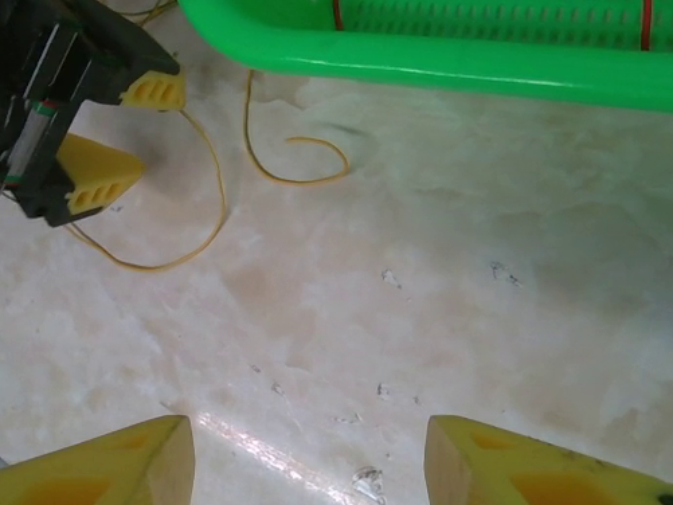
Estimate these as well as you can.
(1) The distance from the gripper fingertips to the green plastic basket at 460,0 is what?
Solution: The gap from the gripper tips to the green plastic basket at 460,0 is around 9.5 in.
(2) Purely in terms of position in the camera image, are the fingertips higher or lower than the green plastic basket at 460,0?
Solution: In the camera image, the fingertips appear lower than the green plastic basket at 460,0.
